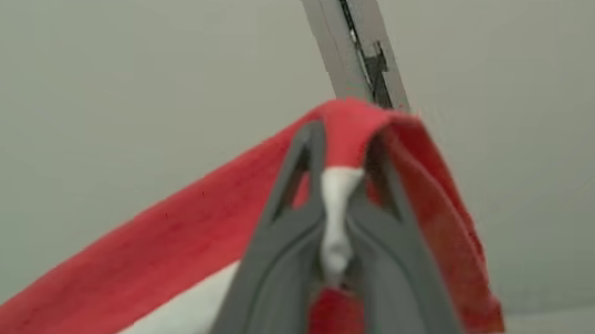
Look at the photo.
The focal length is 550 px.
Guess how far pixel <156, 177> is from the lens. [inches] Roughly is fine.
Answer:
28 inches or so.
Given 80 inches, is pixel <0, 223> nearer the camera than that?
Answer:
yes
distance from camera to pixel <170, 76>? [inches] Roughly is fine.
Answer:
It's roughly 25 inches from the lens.
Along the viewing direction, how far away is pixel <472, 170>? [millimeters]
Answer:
Depth: 592 millimeters.
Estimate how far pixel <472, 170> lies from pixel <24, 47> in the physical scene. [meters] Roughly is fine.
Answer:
About 0.55 meters apart.
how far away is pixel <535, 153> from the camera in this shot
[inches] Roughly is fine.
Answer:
It's 22 inches away.
